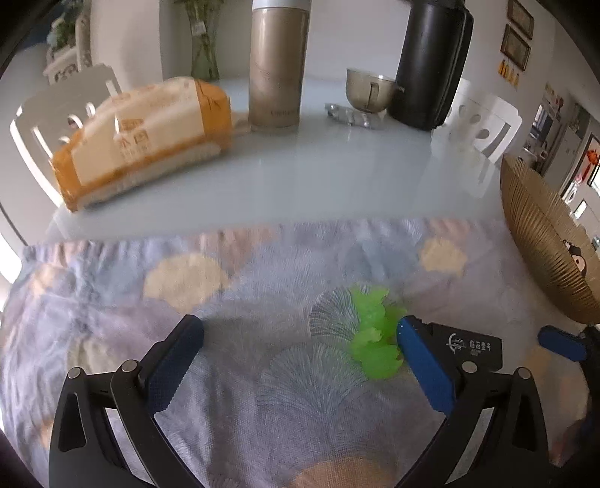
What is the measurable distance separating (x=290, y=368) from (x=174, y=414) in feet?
0.214

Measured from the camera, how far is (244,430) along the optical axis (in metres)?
0.082

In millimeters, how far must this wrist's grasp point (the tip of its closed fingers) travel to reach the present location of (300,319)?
9

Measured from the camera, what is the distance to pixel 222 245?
146 millimetres

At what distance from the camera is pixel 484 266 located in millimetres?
160

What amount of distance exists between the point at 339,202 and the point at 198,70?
27.07 inches

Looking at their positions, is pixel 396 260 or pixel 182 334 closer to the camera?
pixel 182 334

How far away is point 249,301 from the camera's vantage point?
0.409 ft

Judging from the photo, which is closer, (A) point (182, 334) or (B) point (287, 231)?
(A) point (182, 334)

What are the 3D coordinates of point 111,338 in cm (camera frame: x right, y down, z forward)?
(-10.9, 5.1, 9.5)

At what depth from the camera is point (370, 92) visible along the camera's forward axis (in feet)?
1.094

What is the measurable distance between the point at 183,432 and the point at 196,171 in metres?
0.216

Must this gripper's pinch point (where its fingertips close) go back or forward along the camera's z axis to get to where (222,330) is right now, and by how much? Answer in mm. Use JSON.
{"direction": "back", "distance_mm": 18}

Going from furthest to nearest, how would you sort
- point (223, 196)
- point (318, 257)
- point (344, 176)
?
point (344, 176)
point (223, 196)
point (318, 257)

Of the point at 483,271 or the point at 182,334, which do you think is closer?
the point at 182,334

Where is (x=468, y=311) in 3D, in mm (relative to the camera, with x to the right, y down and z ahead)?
(126, 44, 132)

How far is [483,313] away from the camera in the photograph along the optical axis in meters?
0.130

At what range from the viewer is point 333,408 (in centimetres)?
9.3

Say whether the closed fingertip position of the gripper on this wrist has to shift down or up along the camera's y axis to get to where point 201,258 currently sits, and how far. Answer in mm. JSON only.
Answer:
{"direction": "up", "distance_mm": 30}

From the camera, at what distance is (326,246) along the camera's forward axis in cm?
15.5

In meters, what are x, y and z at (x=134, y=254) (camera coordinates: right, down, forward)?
(-0.116, 0.003, 0.134)

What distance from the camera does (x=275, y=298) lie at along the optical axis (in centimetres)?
12.8

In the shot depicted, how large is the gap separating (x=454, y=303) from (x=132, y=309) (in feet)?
0.702

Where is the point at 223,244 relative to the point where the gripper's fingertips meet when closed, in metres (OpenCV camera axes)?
(-0.048, -0.039, 0.016)

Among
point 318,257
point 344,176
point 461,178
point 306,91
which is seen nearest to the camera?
point 318,257

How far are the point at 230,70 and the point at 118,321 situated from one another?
79.1 cm

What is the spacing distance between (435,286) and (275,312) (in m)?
0.114
